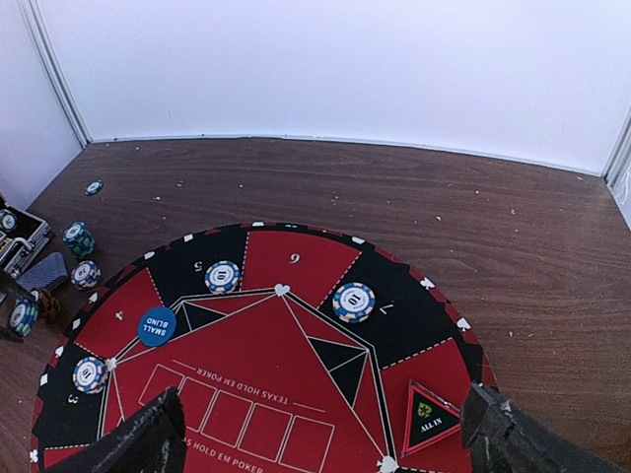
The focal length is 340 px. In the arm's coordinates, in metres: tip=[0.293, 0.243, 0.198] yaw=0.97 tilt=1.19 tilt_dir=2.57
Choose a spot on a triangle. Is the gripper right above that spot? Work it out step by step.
Triangle: pixel (333, 354)
Going straight down, the gripper lands at: (345, 464)
Error right in the picture ≈ -0.007 m
Error up in the picture ≈ 0.102 m
Picture right, in the arm's axes = (cos(yaw), sin(yaw)) = (cos(0.97), sin(0.97)) = (0.565, 0.825)
Picture up, in the arm's axes = (-sin(yaw), cos(yaw)) = (-0.825, 0.565)
Move = error right × picture right + error up × picture up = -0.007 × (0.565, 0.825) + 0.102 × (-0.825, 0.565) = (-0.088, 0.052) m
New position = tip + move = (0.293, 0.243) + (-0.088, 0.052) = (0.205, 0.295) m
Distance to move = √((-0.088)² + 0.052²) = 0.102 m
Lined up (within 0.02 m)? 0.102 ≥ 0.02, so no
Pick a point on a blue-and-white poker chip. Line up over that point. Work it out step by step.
Blue-and-white poker chip: pixel (222, 276)
Going straight down, the gripper lands at: (345, 464)
Error right in the picture ≈ -0.126 m
Error up in the picture ≈ 0.190 m
Picture right, in the arm's axes = (cos(yaw), sin(yaw)) = (cos(0.97), sin(0.97)) = (0.565, 0.825)
Picture up, in the arm's axes = (-sin(yaw), cos(yaw)) = (-0.825, 0.565)
Move = error right × picture right + error up × picture up = -0.126 × (0.565, 0.825) + 0.190 × (-0.825, 0.565) = (-0.228, 0.003) m
New position = tip + move = (0.293, 0.243) + (-0.228, 0.003) = (0.065, 0.246) m
Distance to move = √((-0.228)² + 0.003²) = 0.228 m
Already lined up (within 0.02 m)? 0.228 ≥ 0.02, so no
